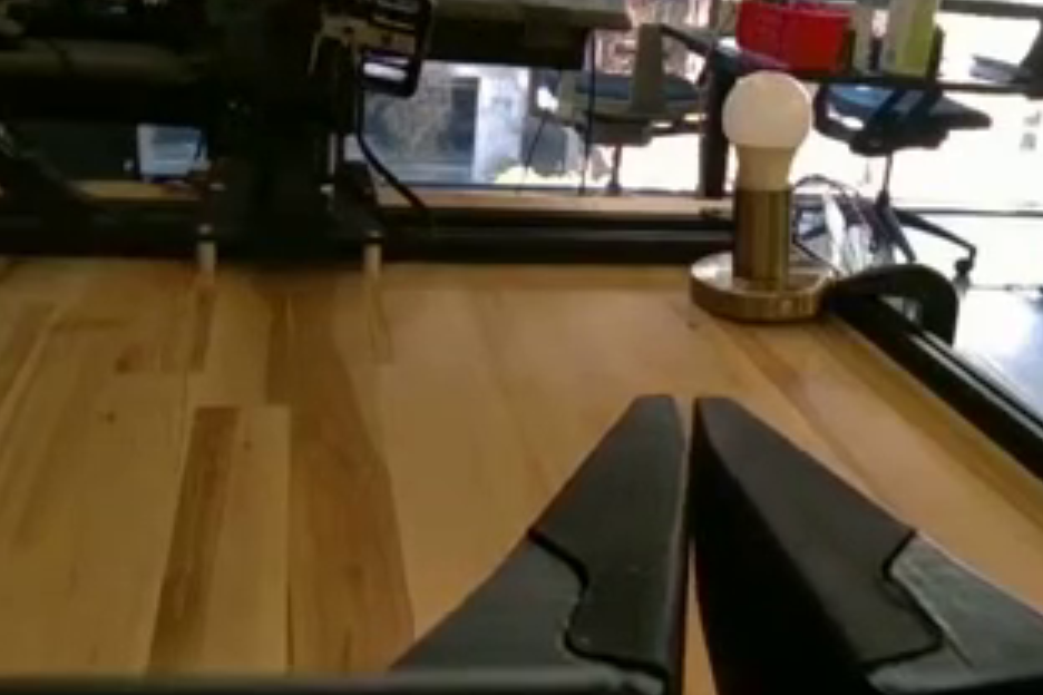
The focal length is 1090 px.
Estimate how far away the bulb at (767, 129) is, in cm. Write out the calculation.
Actual size: about 7.7 cm
Edge pixels: (767, 71), (767, 188)
Apparent size = 188 - 71 = 117 px
Depth = focal length * actual size / apparent size = 1090 * 7.7 / 117 = 71.7 cm
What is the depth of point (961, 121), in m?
3.29
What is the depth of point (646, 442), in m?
0.09
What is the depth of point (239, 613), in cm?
38.4
